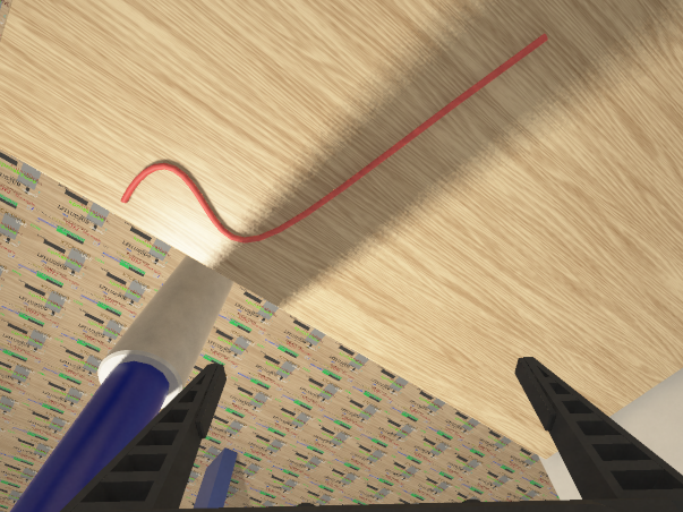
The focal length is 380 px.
Measure the straight-line distance from the spot at (68, 190) to the spot at (674, 41). (Unit: centimeters)

The estimated distance from the spot at (674, 41) to the spot at (68, 190) is 147.4 centimetres.

depth check: the spot at (524, 464) vs the spot at (501, 6), which is farther

Of the spot at (524, 464) and the spot at (501, 6), the more remote from the camera is the spot at (524, 464).

What's the distance from my viewpoint to the spot at (588, 186)? (Unit: centimeters)

The image puts the spot at (588, 186) at a depth of 33.8 centimetres.

Can you tell if the spot at (68, 190) is closer to the camera than the spot at (347, 282)? Reply YES or NO.

NO

The spot at (261, 155) from the spot at (501, 6), distance? (Unit: centimeters)

distance from the spot at (261, 155) to the spot at (501, 6) is roughly 21.7 centimetres

Where along the depth axis is the spot at (261, 155), counting from the camera? (Unit: centimeters)

From the lens, the spot at (261, 155) is about 32.5 centimetres away.

I'd like the distance from the camera to the spot at (674, 41). (Unit: centimeters)

The camera's distance to the spot at (674, 41) comes out to 28.5 centimetres.

